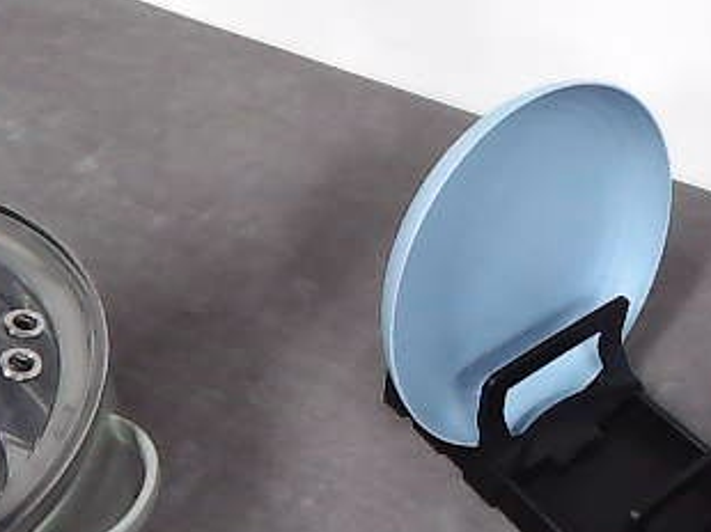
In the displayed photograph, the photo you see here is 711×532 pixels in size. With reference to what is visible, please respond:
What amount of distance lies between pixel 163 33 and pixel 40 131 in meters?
0.158

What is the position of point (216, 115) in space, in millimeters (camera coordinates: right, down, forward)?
(-106, -115, 798)

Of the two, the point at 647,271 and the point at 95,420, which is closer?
the point at 95,420

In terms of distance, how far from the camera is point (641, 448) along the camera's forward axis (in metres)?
0.579

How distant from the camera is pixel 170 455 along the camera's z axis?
0.570 metres

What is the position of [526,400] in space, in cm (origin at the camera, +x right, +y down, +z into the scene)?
(9.5, 7.4, 57.1)

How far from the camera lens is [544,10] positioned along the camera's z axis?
0.736 m

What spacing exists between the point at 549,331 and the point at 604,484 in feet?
0.290

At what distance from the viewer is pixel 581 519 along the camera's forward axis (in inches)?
21.35

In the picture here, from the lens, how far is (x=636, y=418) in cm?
58.8

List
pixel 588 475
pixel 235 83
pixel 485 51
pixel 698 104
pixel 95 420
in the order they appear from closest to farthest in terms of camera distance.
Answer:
pixel 95 420
pixel 588 475
pixel 698 104
pixel 485 51
pixel 235 83

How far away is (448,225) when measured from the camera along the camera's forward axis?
49.6cm

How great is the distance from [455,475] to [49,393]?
22.7cm

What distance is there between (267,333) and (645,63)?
1.068 feet

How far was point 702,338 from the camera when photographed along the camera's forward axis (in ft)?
2.144

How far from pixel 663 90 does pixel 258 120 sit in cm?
29.8

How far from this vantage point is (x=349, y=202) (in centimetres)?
73.2

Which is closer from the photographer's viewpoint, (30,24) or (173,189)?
(173,189)

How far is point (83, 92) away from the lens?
0.810 m

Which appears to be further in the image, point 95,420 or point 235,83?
point 235,83

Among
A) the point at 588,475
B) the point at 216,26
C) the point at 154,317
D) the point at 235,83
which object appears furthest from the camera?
the point at 216,26

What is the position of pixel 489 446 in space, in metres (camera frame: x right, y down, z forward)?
(0.071, 0.096, 0.548)

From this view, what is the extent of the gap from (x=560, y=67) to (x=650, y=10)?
80 mm
